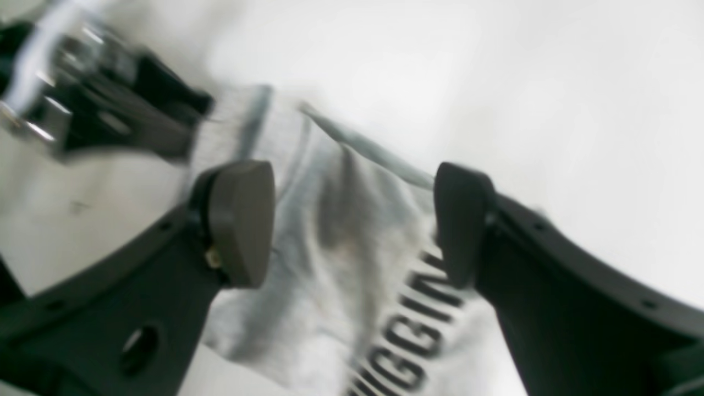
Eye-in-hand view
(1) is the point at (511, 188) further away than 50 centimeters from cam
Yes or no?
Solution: No.
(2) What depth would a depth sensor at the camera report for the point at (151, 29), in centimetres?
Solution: Along the camera's viewing axis, the point at (151, 29) is 27.3 centimeters out.
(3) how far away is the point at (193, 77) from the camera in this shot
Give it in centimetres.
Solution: The z-distance from the camera to the point at (193, 77) is 27.4 centimeters.
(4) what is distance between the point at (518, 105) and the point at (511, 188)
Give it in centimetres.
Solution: distance from the point at (518, 105) to the point at (511, 188) is roughly 7.1 centimeters
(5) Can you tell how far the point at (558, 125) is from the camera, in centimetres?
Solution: The range from the camera to the point at (558, 125) is 24.8 centimeters.
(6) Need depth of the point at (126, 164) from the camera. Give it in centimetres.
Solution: The point at (126, 164) appears at a camera distance of 27.0 centimeters.
